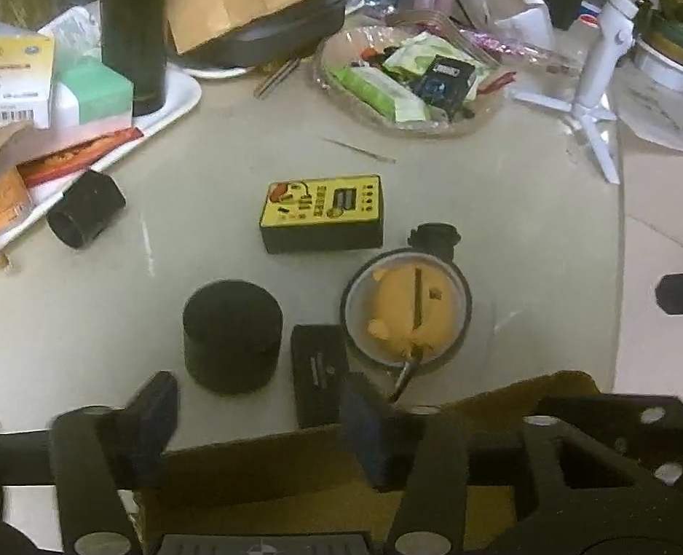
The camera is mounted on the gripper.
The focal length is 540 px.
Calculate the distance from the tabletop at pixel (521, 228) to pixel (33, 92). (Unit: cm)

42.9cm

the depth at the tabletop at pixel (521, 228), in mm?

484mm

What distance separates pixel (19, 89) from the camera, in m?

0.334m

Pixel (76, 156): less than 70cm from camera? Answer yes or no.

yes

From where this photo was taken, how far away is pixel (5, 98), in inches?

12.8in

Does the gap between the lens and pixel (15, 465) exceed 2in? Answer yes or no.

yes

